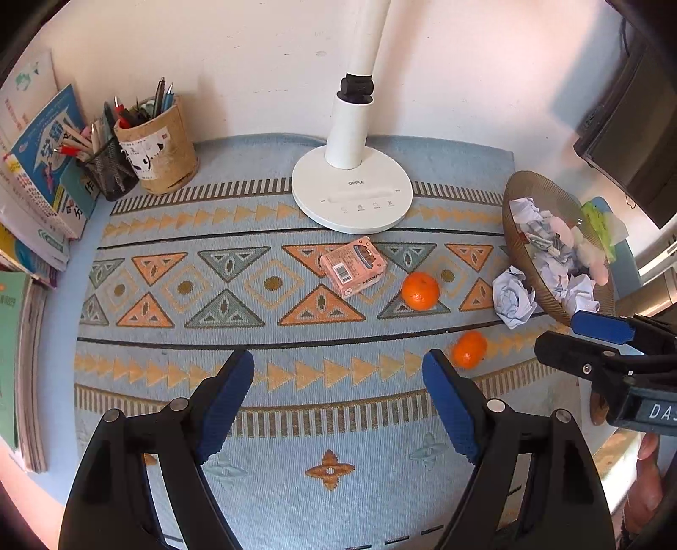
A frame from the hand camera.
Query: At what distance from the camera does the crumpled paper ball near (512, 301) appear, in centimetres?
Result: 24.8 cm from the camera.
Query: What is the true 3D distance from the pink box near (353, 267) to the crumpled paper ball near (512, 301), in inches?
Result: The distance is about 7.4 in.
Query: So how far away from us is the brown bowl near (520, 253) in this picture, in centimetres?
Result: About 24.4 cm from the camera.
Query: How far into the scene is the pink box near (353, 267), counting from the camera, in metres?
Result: It's about 0.256 m away.
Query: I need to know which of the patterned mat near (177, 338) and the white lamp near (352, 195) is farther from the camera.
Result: That's the white lamp.
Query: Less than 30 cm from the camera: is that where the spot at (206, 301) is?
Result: yes
